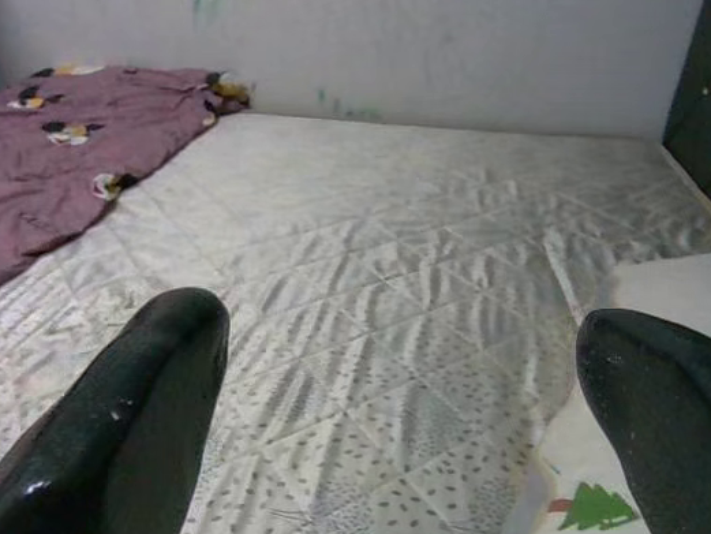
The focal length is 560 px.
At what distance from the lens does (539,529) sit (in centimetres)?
36.8

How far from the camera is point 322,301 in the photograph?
77.8 centimetres

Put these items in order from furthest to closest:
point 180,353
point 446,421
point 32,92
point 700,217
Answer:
point 32,92
point 700,217
point 446,421
point 180,353

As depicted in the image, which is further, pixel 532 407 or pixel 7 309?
pixel 7 309

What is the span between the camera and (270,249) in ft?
2.96

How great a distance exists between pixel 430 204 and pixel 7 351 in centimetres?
70.5

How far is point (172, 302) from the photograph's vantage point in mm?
92

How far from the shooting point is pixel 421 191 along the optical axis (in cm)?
109.2

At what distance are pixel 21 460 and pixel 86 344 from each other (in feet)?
2.34

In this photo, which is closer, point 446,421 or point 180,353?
point 180,353

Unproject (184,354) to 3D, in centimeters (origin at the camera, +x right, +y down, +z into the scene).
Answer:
(-2.5, 1.3, 8.0)

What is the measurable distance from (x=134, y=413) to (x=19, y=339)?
0.76m

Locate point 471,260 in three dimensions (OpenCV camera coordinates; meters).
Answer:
(0.184, -0.010, 0.876)

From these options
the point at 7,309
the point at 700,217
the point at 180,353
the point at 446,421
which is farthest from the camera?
the point at 700,217

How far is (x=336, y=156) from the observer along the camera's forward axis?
1.25 m

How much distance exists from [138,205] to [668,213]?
97.6cm

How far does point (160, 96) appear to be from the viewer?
1.46 meters

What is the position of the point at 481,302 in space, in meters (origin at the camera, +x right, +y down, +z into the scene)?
(0.177, 0.050, 0.778)

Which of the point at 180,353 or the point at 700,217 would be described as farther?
the point at 700,217

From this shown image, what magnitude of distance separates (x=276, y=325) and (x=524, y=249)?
43.4cm

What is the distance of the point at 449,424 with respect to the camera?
588 mm

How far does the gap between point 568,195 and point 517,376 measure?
0.55 metres

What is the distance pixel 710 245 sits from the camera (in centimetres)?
90.9
